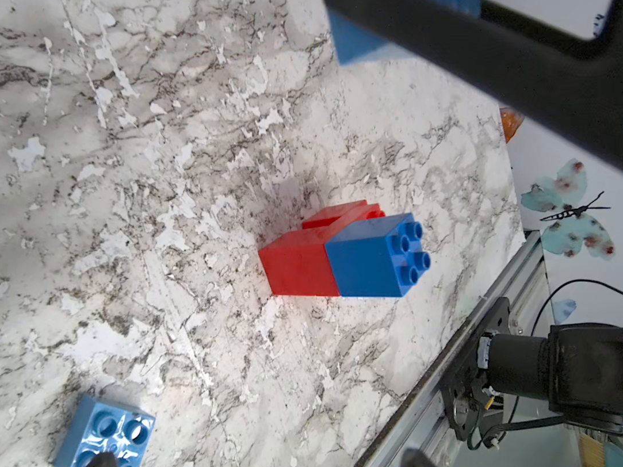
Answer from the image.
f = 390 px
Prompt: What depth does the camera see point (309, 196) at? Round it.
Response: About 0.30 metres from the camera.

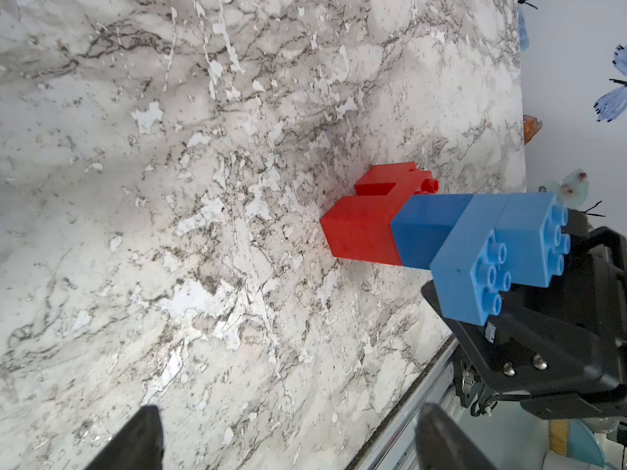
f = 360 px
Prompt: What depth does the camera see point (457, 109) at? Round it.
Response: About 0.43 metres from the camera.

